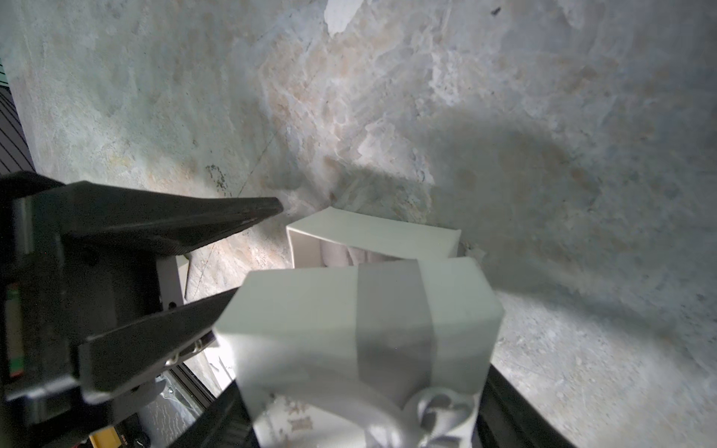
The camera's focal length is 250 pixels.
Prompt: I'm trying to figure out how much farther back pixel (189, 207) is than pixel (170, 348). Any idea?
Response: Pixel (189, 207) sits deeper in the scene than pixel (170, 348), by 0.020 m.

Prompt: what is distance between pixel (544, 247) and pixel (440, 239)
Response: Pixel (544, 247) and pixel (440, 239) sit about 0.039 m from each other.

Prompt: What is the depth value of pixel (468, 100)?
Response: From where the picture was taken, pixel (468, 100) is about 0.098 m away.

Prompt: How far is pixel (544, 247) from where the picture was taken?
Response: The depth of pixel (544, 247) is 0.099 m.

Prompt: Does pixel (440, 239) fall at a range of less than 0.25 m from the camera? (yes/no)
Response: yes

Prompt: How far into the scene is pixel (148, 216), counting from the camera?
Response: Pixel (148, 216) lies at roughly 0.112 m from the camera.

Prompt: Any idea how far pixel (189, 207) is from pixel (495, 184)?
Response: Pixel (189, 207) and pixel (495, 184) are 0.138 m apart.

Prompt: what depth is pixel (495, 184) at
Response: Pixel (495, 184) appears at a camera distance of 0.101 m.

